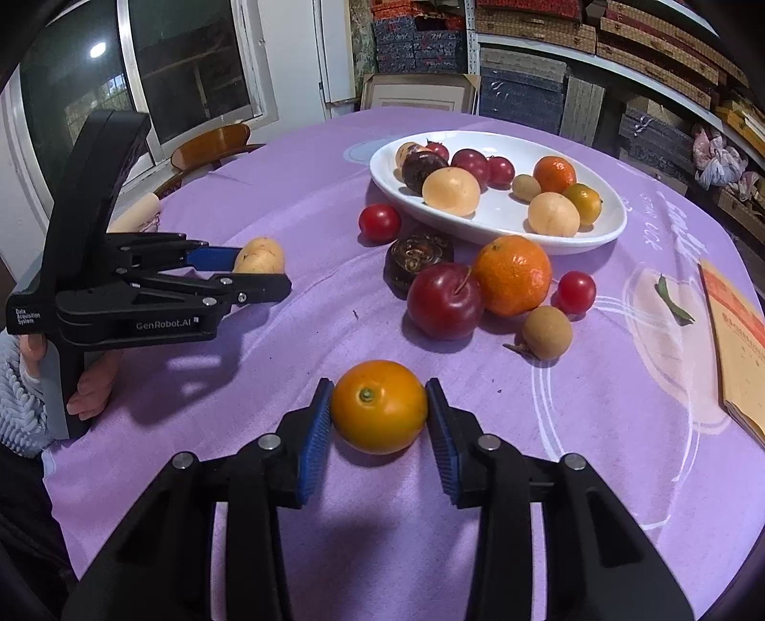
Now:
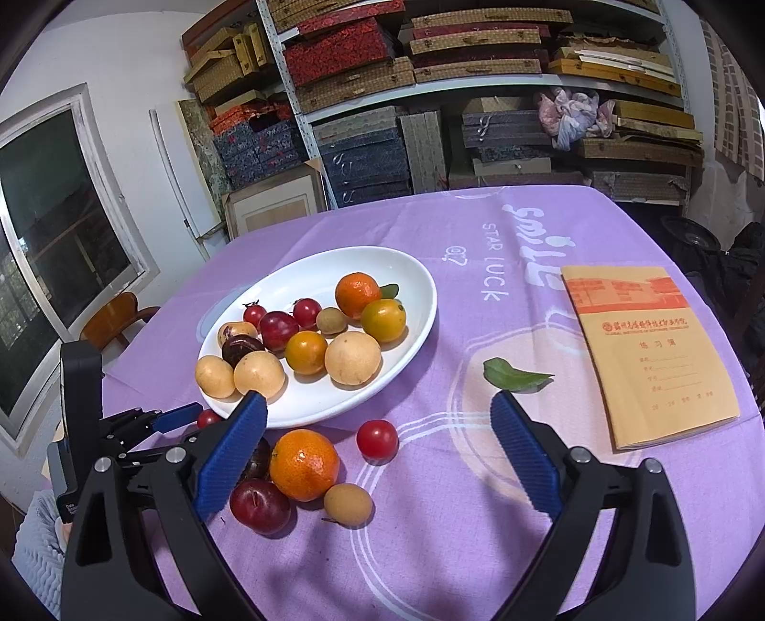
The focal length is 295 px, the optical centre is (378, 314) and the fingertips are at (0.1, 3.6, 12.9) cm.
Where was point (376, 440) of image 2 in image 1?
[580, 290]
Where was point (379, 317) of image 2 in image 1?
[584, 198]
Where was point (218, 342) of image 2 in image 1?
[398, 156]
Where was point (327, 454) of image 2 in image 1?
[546, 272]
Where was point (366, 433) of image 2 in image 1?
[570, 280]
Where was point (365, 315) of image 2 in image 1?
[569, 192]
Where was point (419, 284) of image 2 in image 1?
[606, 198]
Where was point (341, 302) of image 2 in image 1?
[542, 174]
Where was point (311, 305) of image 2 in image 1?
[507, 165]
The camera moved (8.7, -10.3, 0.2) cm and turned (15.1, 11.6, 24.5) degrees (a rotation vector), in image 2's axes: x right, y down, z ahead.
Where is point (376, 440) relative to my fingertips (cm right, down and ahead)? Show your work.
Same point in image 1: (580, 290)
Lens distortion: too large to triangulate
Depth by eye ≈ 17.7 cm
Right of the camera ≈ -0.1 cm
Down from the camera ≈ 8.1 cm
Offset = (right, down, depth) − fingertips = (-0.1, 8.1, 17.7) − (0.1, 3.6, 12.9) = (-0.2, 4.5, 4.8) cm
Between the fingers? no
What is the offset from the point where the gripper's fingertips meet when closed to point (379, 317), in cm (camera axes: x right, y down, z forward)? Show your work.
Same point in image 1: (584, 198)
Lens distortion: too large to triangulate
Depth by eye ≈ 24.1 cm
Right of the camera = (x − centre x) × depth ÷ focal length = (379 − 378) × 24.1 ÷ 295 = 0.1 cm
Down from the camera = (y − centre y) × depth ÷ focal length = (317 − 314) × 24.1 ÷ 295 = 0.2 cm
Offset = (right, down, depth) − fingertips = (0.1, 0.2, 24.1) − (0.1, 3.6, 12.9) = (0.0, -3.4, 11.2) cm
Between the fingers? no
